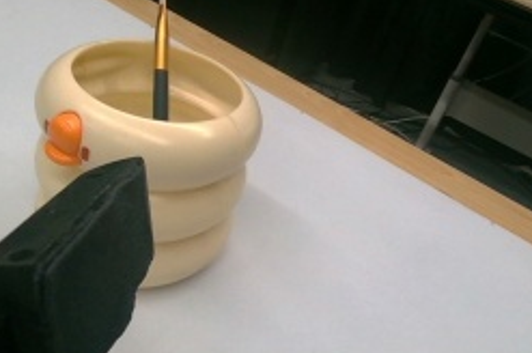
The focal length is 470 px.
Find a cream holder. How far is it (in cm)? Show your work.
Position in the image: (205, 175)
Edges: (42, 129), (239, 191)
Size in the image = sqrt((239 - 42)**2 + (191 - 129)**2) = 207 px
Real size ~ 9.3 cm
Depth = focal length * real size / size in the image = 470 * 9.3 / 207 = 21.1 cm
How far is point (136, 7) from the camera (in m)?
0.598
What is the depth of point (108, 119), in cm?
18.6
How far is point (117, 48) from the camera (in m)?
0.243
